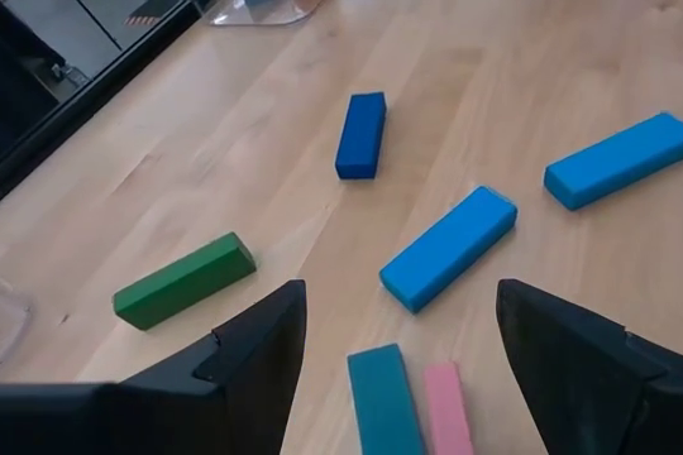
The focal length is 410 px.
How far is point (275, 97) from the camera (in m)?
0.34
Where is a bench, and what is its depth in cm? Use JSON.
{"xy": [559, 87], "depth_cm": 27.5}
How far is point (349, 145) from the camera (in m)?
0.27
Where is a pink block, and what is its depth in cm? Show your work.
Location: (447, 407)
Edges: (428, 413), (464, 407)
Span in pixels = sqrt((464 - 428)^2 + (413 - 407)^2) = 36 px
Physical span ≈ 1.4 cm
Depth = focal length * physical span / span in pixels = 410 * 1.4 / 36 = 15.9 cm
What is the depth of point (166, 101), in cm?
38.4
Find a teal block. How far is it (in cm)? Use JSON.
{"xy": [383, 397], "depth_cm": 16.9}
